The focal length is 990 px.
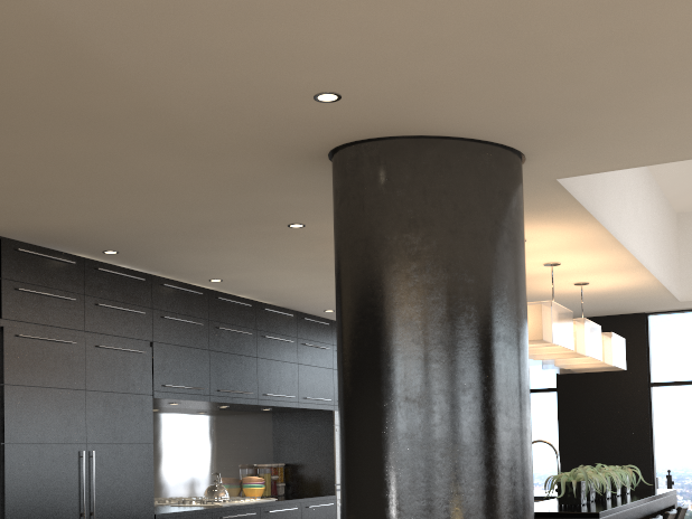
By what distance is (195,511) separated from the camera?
7.14 meters

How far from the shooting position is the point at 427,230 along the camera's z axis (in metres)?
4.18

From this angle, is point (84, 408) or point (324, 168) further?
point (84, 408)

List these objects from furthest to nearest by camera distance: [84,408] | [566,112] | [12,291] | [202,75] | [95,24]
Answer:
[84,408] > [12,291] > [566,112] > [202,75] > [95,24]

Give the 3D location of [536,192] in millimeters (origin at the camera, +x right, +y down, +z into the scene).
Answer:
(981, -334, 5207)

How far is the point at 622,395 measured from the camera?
9.66 metres

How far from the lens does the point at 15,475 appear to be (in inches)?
220

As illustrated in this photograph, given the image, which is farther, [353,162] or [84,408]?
[84,408]

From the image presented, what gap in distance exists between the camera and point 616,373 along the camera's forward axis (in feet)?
31.9

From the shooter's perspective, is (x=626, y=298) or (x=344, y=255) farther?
(x=626, y=298)

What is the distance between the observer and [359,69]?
3.54 metres

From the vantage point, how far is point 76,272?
6322mm

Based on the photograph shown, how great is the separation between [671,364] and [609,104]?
20.5 feet

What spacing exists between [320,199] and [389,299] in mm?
1220

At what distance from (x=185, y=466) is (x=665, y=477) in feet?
15.2

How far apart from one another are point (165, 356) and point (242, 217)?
1915mm

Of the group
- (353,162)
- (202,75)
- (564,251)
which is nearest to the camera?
(202,75)

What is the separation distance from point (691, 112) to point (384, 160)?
123 cm

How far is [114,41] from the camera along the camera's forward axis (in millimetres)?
3256

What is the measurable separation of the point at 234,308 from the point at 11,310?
246 centimetres

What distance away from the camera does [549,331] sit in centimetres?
586

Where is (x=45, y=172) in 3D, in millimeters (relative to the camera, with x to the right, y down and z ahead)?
(-1376, -391, 4611)

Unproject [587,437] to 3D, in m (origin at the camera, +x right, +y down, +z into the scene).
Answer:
(2.41, 1.77, 9.73)
